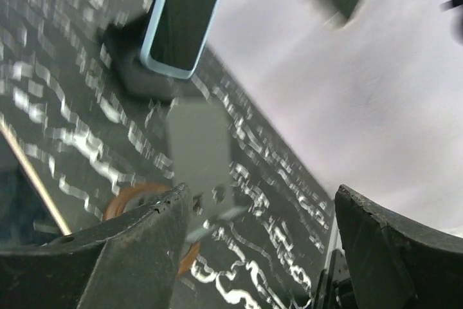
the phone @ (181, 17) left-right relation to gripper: left
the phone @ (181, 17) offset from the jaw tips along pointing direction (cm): 24.1
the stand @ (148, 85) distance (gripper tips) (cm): 28.4
